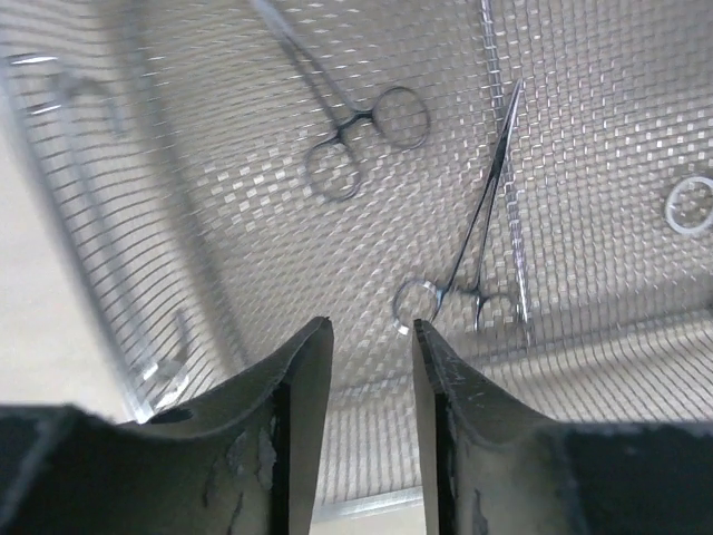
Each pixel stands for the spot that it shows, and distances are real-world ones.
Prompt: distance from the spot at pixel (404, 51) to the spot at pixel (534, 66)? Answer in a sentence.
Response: From the spot at pixel (404, 51) to the spot at pixel (534, 66) it is 0.060 m.

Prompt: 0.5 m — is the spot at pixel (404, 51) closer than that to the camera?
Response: Yes.

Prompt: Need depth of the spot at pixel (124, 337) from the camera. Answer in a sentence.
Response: The distance between the lens and the spot at pixel (124, 337) is 0.180 m.

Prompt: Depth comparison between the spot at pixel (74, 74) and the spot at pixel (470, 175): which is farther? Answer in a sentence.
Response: Seen from the camera, of the spot at pixel (74, 74) and the spot at pixel (470, 175) the further one is the spot at pixel (470, 175).

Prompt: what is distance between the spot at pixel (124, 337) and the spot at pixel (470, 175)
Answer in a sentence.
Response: Taking depth into account, the spot at pixel (124, 337) and the spot at pixel (470, 175) are 0.163 m apart.

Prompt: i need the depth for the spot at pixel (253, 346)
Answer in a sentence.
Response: The range from the camera to the spot at pixel (253, 346) is 0.255 m.

